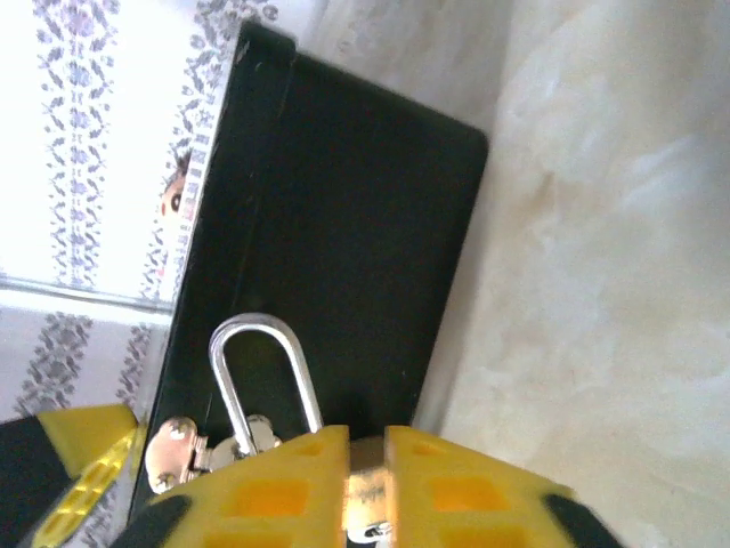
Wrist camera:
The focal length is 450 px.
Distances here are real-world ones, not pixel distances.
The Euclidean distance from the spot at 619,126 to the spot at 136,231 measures 700 mm.
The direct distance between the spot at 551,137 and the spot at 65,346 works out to 861 mm.
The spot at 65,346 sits 759 mm from the camera.
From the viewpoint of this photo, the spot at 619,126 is 108 mm away.
